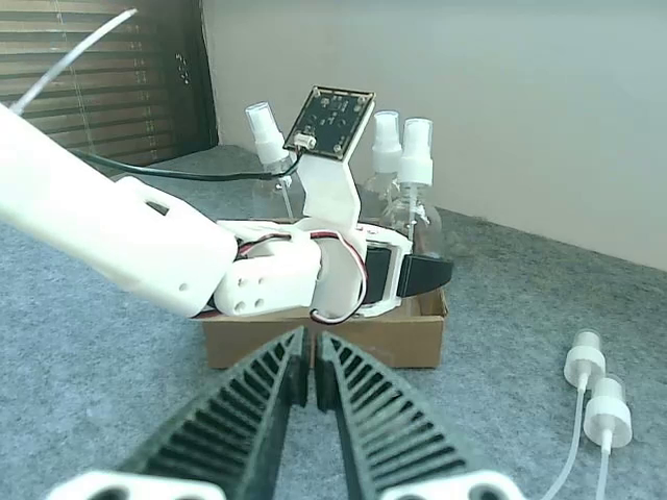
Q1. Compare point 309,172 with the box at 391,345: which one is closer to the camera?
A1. point 309,172

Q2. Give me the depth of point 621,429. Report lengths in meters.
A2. 0.248 m

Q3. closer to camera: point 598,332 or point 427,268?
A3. point 427,268

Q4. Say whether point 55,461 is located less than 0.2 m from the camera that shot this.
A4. no

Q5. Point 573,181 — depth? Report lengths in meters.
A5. 0.439 m

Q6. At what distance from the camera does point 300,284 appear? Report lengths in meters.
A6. 0.222 m

